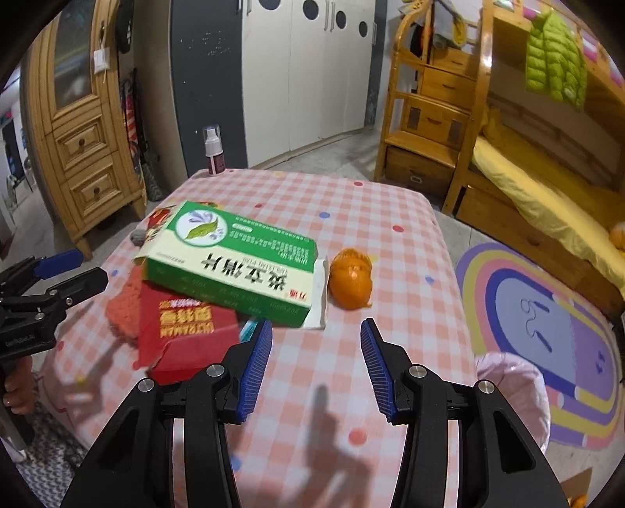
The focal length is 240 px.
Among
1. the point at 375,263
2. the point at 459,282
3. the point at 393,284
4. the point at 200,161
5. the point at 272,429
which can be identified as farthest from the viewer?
the point at 200,161

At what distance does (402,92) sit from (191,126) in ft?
3.790

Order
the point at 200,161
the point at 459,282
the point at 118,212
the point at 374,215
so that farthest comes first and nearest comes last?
the point at 118,212 > the point at 200,161 > the point at 459,282 > the point at 374,215

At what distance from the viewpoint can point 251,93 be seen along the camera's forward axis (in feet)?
3.295

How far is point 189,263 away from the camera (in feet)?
0.537

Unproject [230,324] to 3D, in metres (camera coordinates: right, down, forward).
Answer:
(-0.065, 0.045, 0.172)

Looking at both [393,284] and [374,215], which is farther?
[374,215]

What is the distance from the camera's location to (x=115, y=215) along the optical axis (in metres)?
1.067

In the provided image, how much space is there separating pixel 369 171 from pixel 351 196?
1.264 m

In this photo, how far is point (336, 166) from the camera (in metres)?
1.508

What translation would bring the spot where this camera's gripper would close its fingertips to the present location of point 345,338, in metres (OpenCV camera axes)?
(0.023, 0.023, 0.062)

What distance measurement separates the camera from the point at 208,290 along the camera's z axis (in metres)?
0.169

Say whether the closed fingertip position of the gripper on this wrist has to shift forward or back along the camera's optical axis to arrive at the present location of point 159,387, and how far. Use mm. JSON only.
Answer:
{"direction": "back", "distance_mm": 66}

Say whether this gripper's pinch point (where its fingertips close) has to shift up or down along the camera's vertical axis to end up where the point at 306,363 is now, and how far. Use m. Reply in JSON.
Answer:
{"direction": "down", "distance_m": 0.038}

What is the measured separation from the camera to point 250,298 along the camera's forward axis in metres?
0.176

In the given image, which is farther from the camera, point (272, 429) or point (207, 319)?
point (207, 319)

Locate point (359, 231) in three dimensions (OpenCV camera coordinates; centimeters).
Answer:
(5.5, -4.3, 29.5)

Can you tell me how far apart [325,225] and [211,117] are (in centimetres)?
102.0

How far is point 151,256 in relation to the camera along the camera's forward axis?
15.2cm

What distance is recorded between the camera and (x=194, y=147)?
0.925m

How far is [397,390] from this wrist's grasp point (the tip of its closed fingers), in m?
0.065

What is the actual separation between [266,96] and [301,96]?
30.7cm

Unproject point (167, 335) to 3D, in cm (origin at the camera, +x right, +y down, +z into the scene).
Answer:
(-10.8, 5.0, 14.7)

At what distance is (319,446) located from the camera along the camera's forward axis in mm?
129

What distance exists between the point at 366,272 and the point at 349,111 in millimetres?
2128

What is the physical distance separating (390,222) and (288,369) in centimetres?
23.2

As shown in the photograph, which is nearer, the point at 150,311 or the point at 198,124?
the point at 150,311
